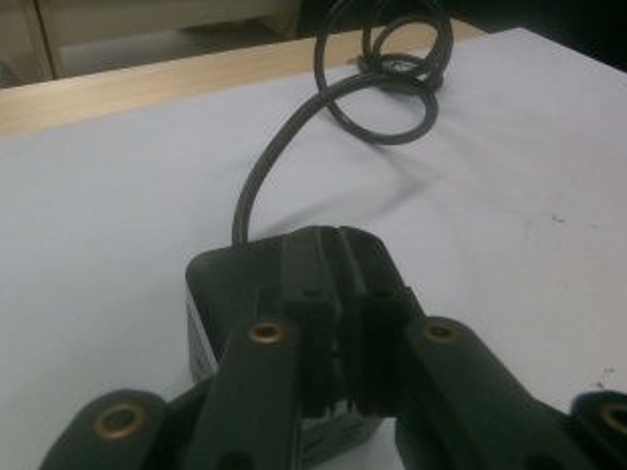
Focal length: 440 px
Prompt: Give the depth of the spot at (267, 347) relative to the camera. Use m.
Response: It's about 0.069 m away.

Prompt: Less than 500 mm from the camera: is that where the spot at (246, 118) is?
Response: yes

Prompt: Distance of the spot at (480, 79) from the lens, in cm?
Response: I'd say 42.1 cm.

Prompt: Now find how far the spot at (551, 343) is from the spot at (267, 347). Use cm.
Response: approx 18.8 cm

